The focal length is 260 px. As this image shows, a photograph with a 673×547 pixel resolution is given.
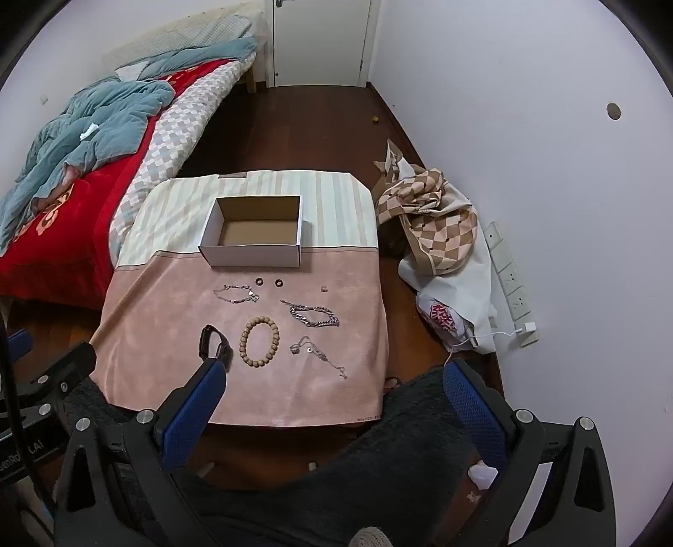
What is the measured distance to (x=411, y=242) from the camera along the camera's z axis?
781 mm

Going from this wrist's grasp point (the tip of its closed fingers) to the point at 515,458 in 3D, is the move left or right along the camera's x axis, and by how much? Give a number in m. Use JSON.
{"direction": "right", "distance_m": 0.048}

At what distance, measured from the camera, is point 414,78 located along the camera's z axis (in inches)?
43.44

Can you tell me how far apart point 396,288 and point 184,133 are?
98.3 centimetres

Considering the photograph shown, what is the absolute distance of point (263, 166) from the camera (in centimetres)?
125.8

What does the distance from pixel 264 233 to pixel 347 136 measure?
1290 millimetres

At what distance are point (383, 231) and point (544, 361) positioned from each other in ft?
2.373

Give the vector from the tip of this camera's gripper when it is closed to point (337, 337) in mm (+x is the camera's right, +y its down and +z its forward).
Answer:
(5, 48, 295)

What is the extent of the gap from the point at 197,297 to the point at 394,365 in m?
0.660

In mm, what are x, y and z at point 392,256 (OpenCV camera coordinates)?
(234, -119, 1029)

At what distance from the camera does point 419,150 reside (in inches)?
50.56

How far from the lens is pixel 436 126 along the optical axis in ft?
3.412

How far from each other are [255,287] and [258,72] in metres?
2.331

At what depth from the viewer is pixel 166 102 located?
0.696m

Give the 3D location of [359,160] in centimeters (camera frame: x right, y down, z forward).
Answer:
(14.2, -71.0, 134.2)

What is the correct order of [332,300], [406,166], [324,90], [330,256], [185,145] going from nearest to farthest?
[332,300] < [330,256] < [185,145] < [406,166] < [324,90]

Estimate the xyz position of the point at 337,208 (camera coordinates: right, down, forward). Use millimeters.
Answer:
(8, -169, 550)

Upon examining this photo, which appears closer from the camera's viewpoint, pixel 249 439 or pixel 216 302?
pixel 216 302

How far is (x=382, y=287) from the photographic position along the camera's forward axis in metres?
0.967

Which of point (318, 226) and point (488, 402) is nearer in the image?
point (488, 402)

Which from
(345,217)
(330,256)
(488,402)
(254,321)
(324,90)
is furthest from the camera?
(324,90)

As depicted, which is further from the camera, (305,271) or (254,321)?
(305,271)

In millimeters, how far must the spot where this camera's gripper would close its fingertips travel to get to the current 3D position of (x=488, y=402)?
78

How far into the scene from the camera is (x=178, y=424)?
63 millimetres

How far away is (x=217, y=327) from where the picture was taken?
411mm

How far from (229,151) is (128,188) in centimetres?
97.0

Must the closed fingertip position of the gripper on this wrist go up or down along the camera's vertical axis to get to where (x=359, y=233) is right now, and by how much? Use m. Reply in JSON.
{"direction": "up", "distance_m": 0.145}
